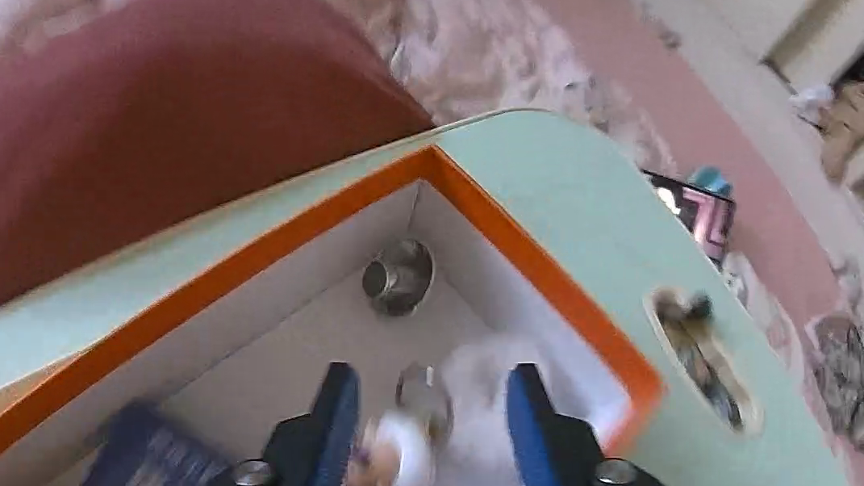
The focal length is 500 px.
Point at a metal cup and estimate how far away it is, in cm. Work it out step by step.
Location: (397, 278)
Endpoints: (372, 305), (428, 249)
Size in pixels = √((428 - 372)² + (305 - 249)²) = 79 px
True size ≈ 3.5 cm
Distance from the camera = focal length · true size / size in pixels = 500 · 3.5 / 79 = 22.2 cm
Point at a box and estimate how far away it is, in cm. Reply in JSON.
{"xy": [238, 261], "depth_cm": 15.4}
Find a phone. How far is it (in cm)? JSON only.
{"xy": [698, 213], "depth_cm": 47.7}
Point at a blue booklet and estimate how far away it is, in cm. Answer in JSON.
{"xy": [157, 455], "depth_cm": 15.3}
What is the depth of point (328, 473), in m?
0.08
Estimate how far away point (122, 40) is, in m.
0.21
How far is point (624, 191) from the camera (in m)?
0.29
